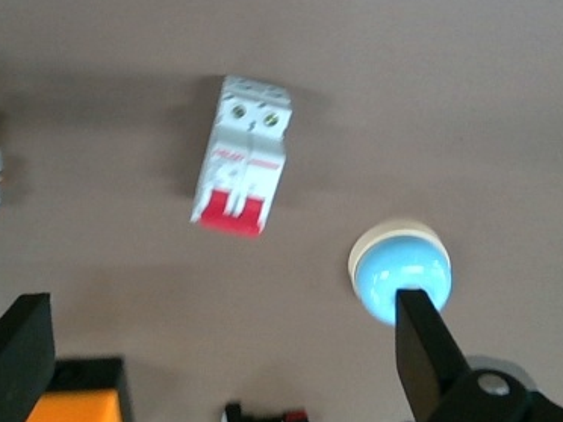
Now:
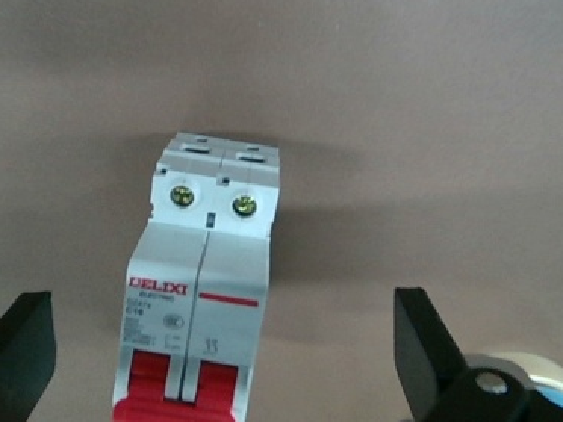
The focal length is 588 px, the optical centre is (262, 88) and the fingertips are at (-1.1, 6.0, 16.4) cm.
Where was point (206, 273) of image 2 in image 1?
[253, 150]
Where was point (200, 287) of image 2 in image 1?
[250, 157]
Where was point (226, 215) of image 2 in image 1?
[261, 123]
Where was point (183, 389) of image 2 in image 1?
[235, 208]
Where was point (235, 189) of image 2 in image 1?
[267, 110]
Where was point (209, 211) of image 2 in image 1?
[252, 120]
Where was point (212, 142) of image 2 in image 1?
[250, 83]
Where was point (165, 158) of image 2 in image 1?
[227, 89]
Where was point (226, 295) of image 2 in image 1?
[262, 162]
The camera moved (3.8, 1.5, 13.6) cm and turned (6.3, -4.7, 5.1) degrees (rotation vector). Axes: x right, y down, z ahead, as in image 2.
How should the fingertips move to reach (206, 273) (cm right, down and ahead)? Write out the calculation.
In image 1: (253, 150)
Lens distortion: small
With the camera's turn undone = (253, 150) rotated by (-6.3, 4.7, -5.1) degrees = (310, 215)
Parallax in x = 310 − 206 = 104 px
Pixels from centre = 310 − 262 = 48 px
Depth = (focal length × move right − pixels from centre × move ahead) / parallax = (588 × 3.8 − 48 × 13.6) / 104 = (2234.4 − 652.8) / 104 = 1581.6 / 104 = 15.2 cm
Right of the camera = (x − centre x) × depth / focal length = (206 − 262) × 15.2 / 588 = -1.4 cm
Down from the camera = (y − centre y) × depth / focal length = (273 − 88) × 15.2 / 588 = 4.8 cm
Offset = (right, down, depth) − fingertips = (-1.4, 4.8, 15.2) − (-1.1, 6.0, 16.4) = (-0.3, -1.2, -1.2) cm
Is that point where the fingertips would close? maybe
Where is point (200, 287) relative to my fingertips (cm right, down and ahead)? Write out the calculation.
In image 1: (250, 157)
Lens distortion: small
With the camera's turn undone = (250, 157) rotated by (-6.3, 4.7, -5.1) degrees = (308, 222)
Parallax in x = 308 − 200 = 108 px
Pixels from centre = 308 − 262 = 46 px
Depth = (focal length × move right − pixels from centre × move ahead) / parallax = (588 × 3.8 − 46 × 13.6) / 108 = (2234.4 − 625.6) / 108 = 1608.8 / 108 = 14.9 cm
Right of the camera = (x − centre x) × depth / focal length = (200 − 262) × 14.9 / 588 = -1.6 cm
Down from the camera = (y − centre y) × depth / focal length = (287 − 88) × 14.9 / 588 = 5.0 cm
Offset = (right, down, depth) − fingertips = (-1.6, 5.0, 14.9) − (-1.1, 6.0, 16.4) = (-0.5, -1.0, -1.5) cm
Is that point where the fingertips would close? maybe
